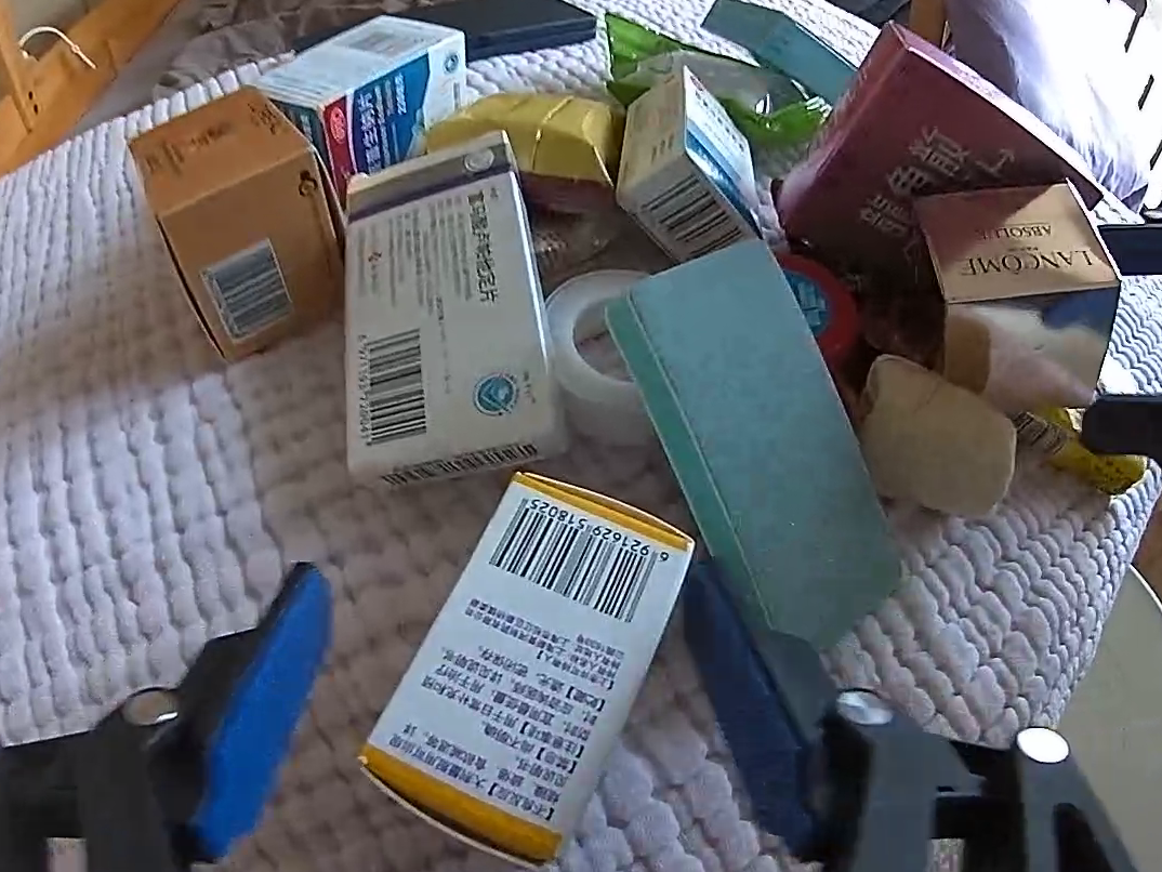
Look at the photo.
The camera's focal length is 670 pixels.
<question>Held at the same distance in front of a wrist camera, which would block more of the view, the barcode or the long teal cardboard box at (747, 427)?</question>
<answer>The long teal cardboard box.</answer>
<question>Which one is the better candidate to be covered up by placing the other over it, the barcode or the long teal cardboard box at (747, 427)?</question>
<answer>The barcode.</answer>
